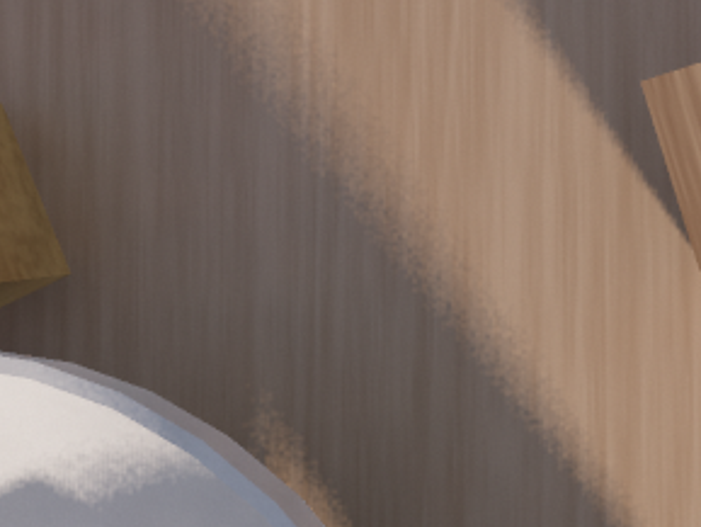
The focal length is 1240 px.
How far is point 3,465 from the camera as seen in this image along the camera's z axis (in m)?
0.276

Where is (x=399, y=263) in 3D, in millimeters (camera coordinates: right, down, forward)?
(10, 0, 266)

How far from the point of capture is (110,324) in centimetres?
28.5

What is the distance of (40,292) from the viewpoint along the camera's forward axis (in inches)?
11.39

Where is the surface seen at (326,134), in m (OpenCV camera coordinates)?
(-0.005, -0.028, 0.269)

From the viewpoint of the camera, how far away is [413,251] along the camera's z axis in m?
0.265

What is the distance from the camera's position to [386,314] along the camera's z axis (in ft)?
0.876

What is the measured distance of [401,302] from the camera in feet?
0.872

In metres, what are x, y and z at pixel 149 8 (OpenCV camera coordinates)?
(-0.044, -0.056, 0.279)

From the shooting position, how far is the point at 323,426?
272 millimetres

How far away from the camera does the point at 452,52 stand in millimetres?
260

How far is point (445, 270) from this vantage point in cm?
26.3
